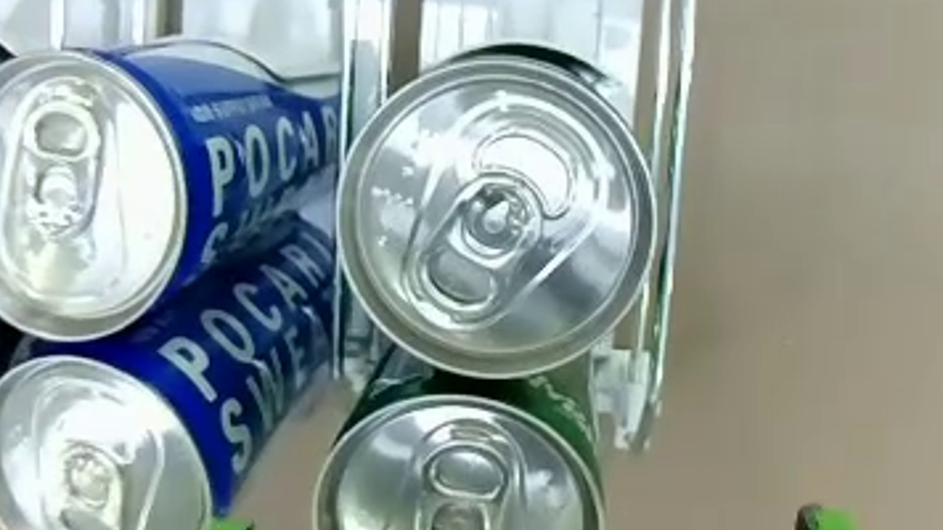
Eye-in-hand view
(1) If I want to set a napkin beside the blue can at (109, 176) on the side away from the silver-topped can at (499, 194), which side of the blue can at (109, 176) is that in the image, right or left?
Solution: left
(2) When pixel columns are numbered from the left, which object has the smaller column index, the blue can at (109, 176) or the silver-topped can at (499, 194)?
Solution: the blue can
